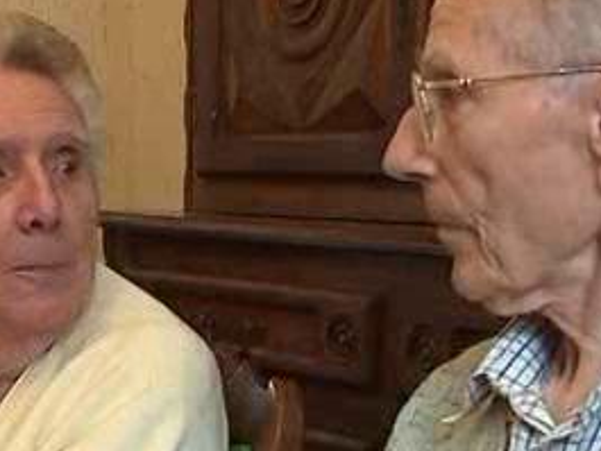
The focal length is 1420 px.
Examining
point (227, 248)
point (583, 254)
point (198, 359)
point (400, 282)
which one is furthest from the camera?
point (227, 248)

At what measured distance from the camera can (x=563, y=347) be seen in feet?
3.60

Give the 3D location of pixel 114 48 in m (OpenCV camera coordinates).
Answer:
(-0.47, -0.45, 3.62)

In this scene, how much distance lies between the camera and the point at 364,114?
2.18 m

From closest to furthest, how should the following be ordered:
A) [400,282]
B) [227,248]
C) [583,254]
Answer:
[583,254] → [400,282] → [227,248]

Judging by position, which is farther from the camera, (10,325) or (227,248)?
(227,248)

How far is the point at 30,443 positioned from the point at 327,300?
75 cm

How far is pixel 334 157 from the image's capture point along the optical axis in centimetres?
221

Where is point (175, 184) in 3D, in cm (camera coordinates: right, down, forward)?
(-30, -10, 338)

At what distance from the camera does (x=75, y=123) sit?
145cm

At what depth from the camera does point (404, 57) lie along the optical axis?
2.11 metres

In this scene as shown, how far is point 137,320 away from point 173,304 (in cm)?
100

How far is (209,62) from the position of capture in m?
2.53

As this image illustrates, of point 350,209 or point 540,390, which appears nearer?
point 540,390

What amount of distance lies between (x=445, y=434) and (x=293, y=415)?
20 cm

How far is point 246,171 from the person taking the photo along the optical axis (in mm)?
2415

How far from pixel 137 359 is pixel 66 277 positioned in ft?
0.47

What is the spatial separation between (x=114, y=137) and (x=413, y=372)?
1.87 m

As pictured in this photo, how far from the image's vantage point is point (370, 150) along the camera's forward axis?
2149 millimetres

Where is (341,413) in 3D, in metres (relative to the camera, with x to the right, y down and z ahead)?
(0.06, 0.26, 2.00)

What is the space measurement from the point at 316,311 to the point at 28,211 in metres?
0.71

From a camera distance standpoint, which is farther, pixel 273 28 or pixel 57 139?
pixel 273 28

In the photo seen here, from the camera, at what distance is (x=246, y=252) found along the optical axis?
2187mm
